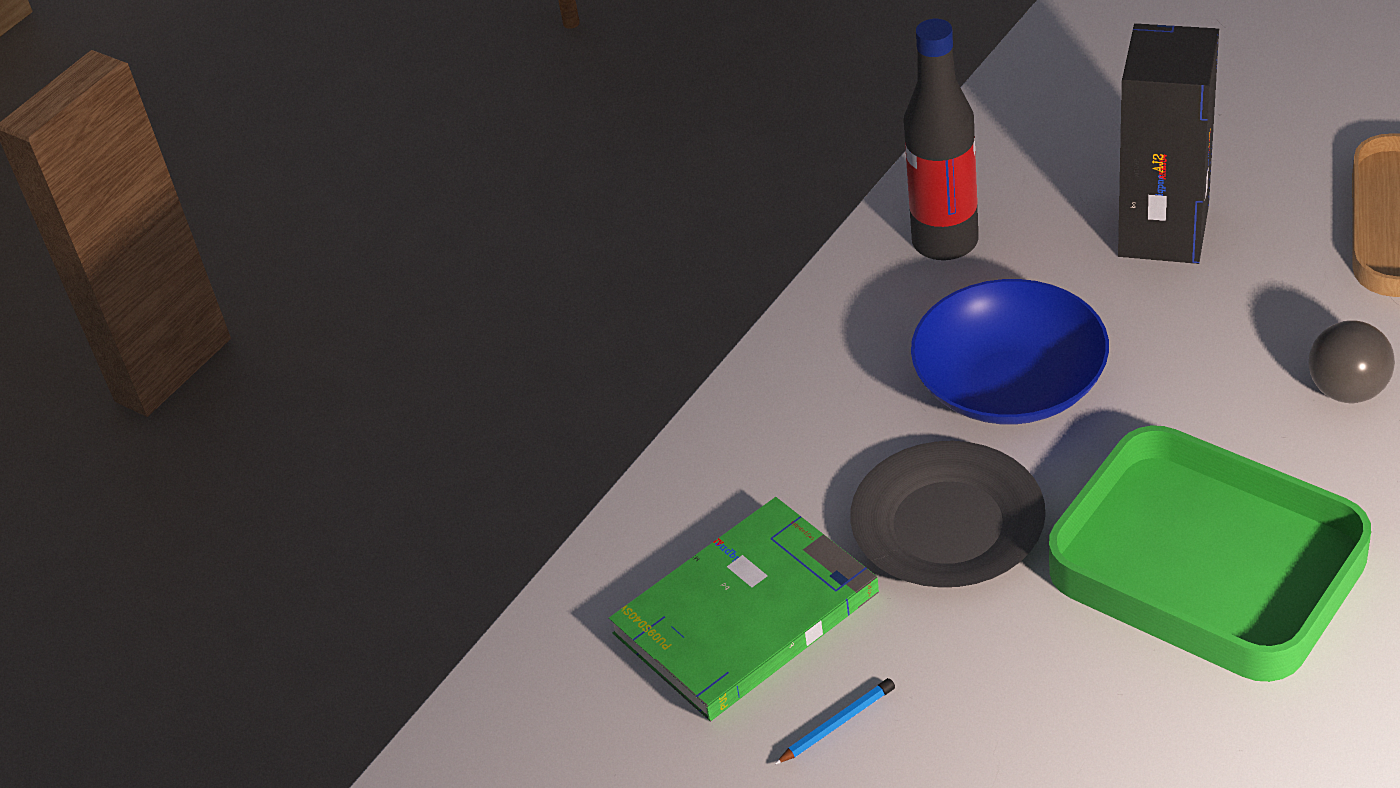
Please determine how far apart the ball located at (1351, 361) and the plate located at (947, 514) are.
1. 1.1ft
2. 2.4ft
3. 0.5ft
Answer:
1
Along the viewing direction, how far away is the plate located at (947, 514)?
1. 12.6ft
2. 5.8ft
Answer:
2
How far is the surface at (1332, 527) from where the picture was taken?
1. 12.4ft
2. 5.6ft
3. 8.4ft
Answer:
2
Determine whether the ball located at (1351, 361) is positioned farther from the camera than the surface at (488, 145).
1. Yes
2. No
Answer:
2
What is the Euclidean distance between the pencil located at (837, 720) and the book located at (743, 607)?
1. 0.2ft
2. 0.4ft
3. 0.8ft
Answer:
2
